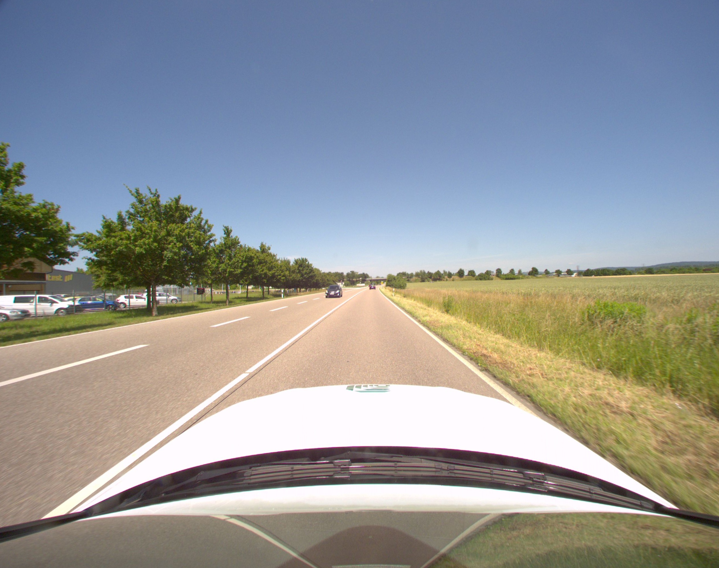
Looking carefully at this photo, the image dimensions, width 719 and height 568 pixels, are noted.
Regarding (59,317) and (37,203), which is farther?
(59,317)

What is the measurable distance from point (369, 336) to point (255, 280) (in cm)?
3315

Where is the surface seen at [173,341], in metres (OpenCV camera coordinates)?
(-5.31, 1.63, 7.47)

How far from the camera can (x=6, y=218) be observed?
9409 millimetres

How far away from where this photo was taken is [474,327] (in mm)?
9528

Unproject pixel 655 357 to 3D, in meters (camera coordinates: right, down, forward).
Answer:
(4.78, 1.21, 4.42)

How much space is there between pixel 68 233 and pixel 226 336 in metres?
9.77

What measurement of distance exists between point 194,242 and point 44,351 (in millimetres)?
13275

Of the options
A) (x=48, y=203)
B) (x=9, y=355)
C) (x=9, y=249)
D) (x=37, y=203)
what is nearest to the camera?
(x=9, y=355)

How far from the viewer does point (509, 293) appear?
2199cm

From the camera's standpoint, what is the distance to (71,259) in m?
12.2

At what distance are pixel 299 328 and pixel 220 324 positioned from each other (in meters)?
3.90

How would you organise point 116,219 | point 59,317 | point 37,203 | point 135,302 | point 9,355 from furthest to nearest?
point 135,302 > point 59,317 > point 116,219 > point 37,203 > point 9,355

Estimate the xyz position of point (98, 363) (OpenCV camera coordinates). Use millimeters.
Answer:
(-5397, 1618, 5449)

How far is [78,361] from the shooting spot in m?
5.68

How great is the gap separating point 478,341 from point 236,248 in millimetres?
28455

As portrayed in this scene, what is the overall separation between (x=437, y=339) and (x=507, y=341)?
5.91 feet

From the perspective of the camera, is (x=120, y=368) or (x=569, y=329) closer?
(x=120, y=368)

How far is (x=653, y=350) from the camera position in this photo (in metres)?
4.37

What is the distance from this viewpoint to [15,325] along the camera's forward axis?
53.3 ft

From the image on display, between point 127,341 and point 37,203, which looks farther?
point 37,203

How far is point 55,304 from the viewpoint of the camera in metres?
23.1

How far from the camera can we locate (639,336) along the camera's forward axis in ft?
17.1
